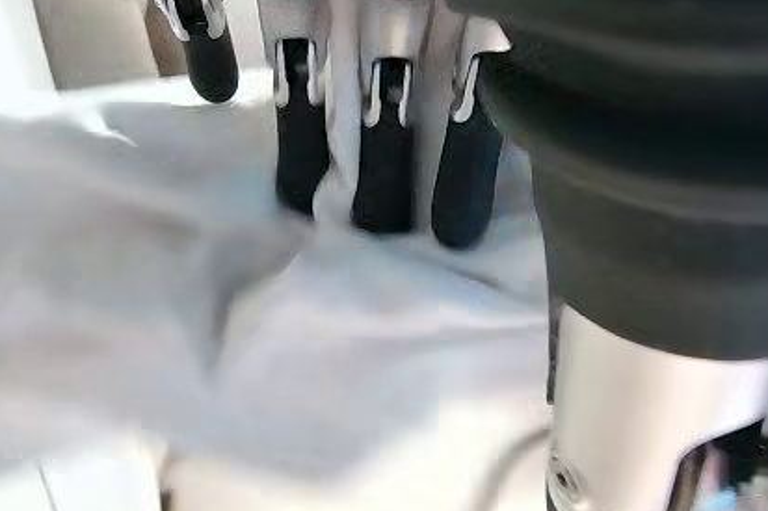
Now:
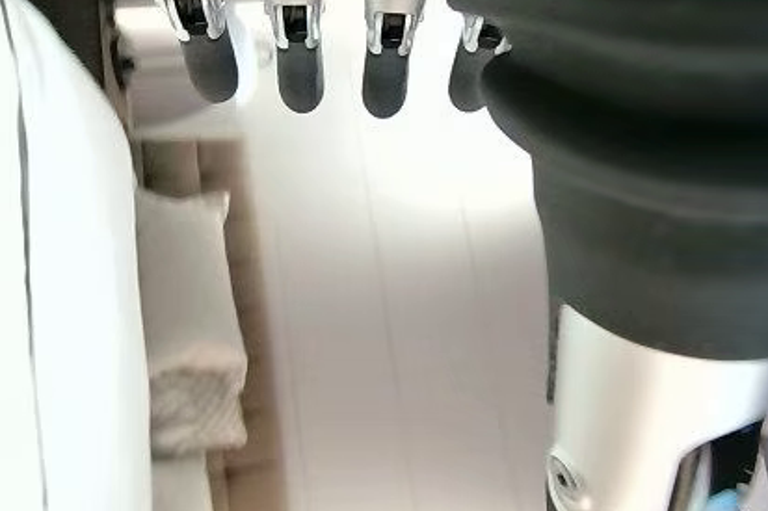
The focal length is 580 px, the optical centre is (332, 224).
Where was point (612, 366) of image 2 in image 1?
on the gripper
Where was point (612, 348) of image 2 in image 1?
on the gripper
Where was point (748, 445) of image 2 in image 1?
on the gripper
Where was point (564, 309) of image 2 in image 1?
on the gripper
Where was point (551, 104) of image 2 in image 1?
on the gripper
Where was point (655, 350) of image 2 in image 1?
on the gripper
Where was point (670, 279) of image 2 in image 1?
on the gripper
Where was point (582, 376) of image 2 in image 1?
on the gripper
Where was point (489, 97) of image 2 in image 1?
on the gripper
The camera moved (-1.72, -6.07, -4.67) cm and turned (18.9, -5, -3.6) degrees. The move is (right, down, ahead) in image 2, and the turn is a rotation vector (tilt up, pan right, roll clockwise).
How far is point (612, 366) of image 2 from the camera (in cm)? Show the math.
Match in image 1: it moves with the camera, so can't triangulate
Estimated depth ≈ 7.5 cm
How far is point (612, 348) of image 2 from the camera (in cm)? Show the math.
Match in image 1: it moves with the camera, so can't triangulate
Estimated depth ≈ 7.4 cm
